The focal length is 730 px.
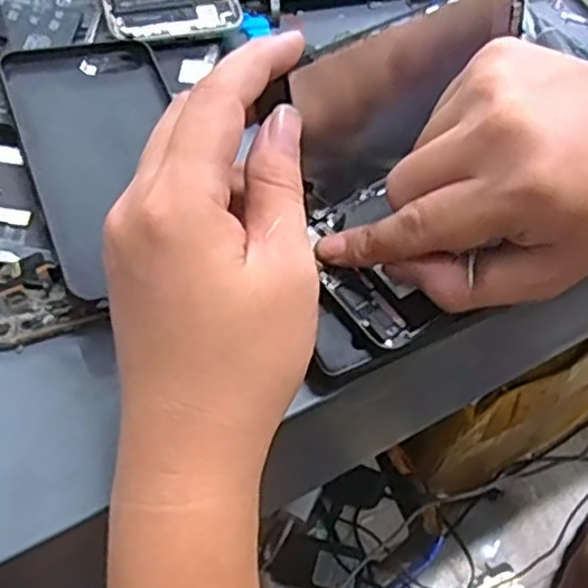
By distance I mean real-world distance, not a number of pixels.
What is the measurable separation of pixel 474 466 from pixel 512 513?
8.2 centimetres

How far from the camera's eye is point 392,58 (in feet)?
1.157

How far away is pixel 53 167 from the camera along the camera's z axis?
0.353 meters

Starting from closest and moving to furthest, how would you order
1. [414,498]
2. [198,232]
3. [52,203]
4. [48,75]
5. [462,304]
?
[198,232] < [462,304] < [52,203] < [48,75] < [414,498]

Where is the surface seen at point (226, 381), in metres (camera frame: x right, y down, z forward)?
(-0.022, 0.029, 0.240)

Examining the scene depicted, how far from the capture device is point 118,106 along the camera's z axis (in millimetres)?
382

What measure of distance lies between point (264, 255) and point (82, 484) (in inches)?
4.56

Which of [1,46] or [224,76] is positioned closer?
[224,76]

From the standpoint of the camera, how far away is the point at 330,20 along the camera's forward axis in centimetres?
45.5

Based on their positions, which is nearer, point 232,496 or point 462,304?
point 232,496

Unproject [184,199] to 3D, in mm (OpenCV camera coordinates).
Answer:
(-36, -30, 242)

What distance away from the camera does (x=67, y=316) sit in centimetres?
32.5

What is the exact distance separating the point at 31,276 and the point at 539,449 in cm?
91.2

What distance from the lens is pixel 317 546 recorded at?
0.749 m

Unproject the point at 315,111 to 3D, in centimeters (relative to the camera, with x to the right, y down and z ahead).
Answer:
(1.0, -8.7, 35.2)

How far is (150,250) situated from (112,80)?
185 mm

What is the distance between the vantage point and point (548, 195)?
0.842ft

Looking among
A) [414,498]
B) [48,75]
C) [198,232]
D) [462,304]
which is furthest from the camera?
[414,498]

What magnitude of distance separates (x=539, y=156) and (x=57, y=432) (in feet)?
0.699

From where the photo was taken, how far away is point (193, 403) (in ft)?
0.789

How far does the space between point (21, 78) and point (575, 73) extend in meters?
0.262

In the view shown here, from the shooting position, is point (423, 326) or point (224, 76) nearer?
point (224, 76)

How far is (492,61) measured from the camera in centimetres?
28.1
